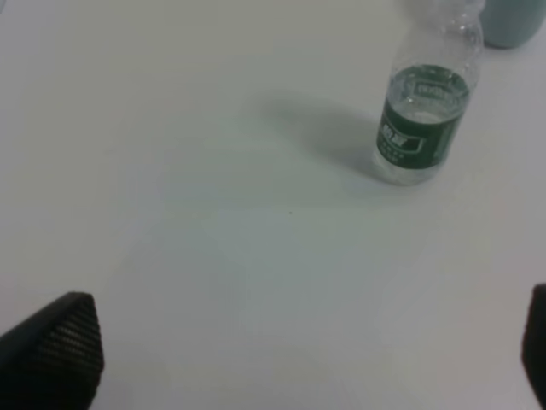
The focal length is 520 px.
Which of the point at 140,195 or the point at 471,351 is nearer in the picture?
the point at 471,351

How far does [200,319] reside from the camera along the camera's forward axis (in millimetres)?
342

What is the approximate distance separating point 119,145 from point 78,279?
5.06 inches

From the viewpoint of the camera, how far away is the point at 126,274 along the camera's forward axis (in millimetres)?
361

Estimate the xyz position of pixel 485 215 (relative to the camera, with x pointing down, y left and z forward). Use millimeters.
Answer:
(5, -157, 394)

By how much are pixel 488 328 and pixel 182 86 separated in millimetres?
327

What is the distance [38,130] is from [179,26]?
18.3 centimetres

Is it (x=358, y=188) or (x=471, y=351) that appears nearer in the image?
(x=471, y=351)

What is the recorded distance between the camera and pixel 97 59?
50.5cm

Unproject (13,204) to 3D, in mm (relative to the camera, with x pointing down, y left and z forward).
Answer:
(-3, 201, 398)

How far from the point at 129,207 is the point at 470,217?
260mm

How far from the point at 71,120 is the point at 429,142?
0.301 meters

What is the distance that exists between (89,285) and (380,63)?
13.07 inches

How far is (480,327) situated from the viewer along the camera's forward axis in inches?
13.42

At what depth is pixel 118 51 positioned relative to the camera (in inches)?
20.17

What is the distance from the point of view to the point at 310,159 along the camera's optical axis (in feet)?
1.404

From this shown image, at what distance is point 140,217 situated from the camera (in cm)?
39.2

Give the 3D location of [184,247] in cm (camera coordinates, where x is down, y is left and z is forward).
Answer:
(2.8, 6.8, 37.6)

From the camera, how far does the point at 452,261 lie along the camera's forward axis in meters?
0.371

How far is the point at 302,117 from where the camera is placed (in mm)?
456
